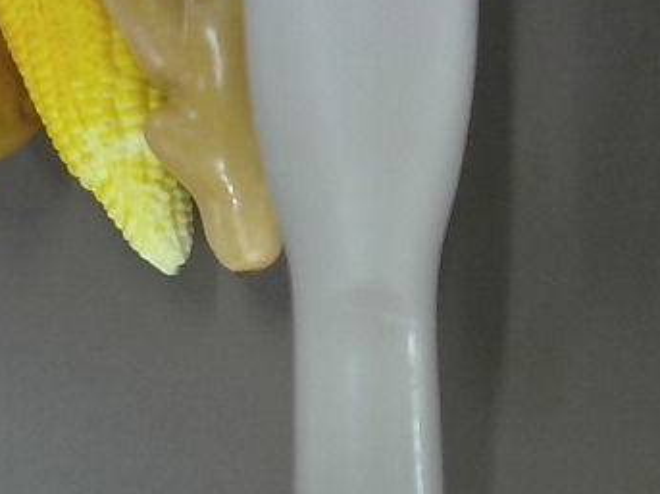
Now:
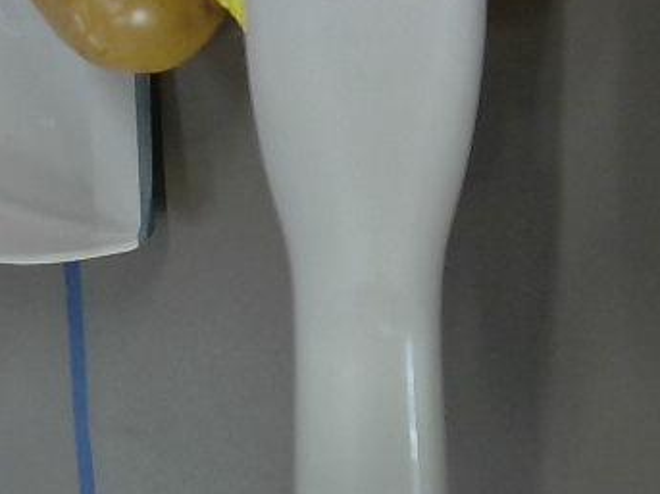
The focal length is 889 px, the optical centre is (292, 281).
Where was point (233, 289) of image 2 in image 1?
[33, 389]
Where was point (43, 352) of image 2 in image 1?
out of view
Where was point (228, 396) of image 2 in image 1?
[24, 480]
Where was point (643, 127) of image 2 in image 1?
hidden
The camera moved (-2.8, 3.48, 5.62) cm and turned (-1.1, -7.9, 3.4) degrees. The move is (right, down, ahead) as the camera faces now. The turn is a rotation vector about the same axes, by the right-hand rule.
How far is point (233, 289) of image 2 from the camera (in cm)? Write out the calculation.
Same point in image 1: (33, 389)
Lens distortion: small
With the camera's turn undone = (33, 389) rotated by (1.1, 7.9, -3.4) degrees = (168, 380)
Disparity in y = 380 − 289 = 91 px
Pixels from centre = 380 − 281 = 99 px
Depth = (focal length × move down − pixels from centre × move ahead) ÷ disparity = (889 × 3.48 − 99 × 5.62) ÷ 91 = (3093.72 − 556.38) ÷ 91 = 2537.34 ÷ 91 = 27.9 cm
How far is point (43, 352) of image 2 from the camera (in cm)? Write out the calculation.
Same point in image 1: out of view, so can't triangulate
Depth by eye ≈ 36.0 cm
